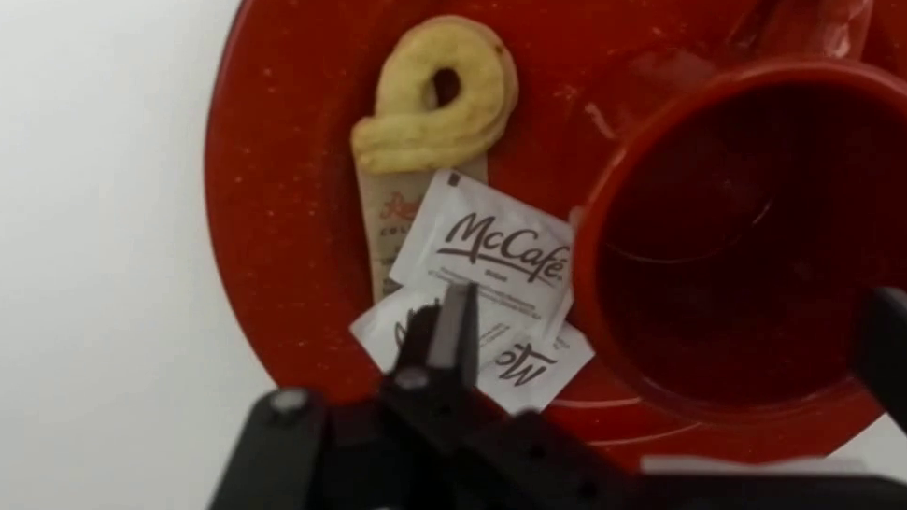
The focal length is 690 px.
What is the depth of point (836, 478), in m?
0.096
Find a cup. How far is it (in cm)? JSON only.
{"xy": [779, 199], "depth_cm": 23.8}
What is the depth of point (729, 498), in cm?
9.1
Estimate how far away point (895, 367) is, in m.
0.144
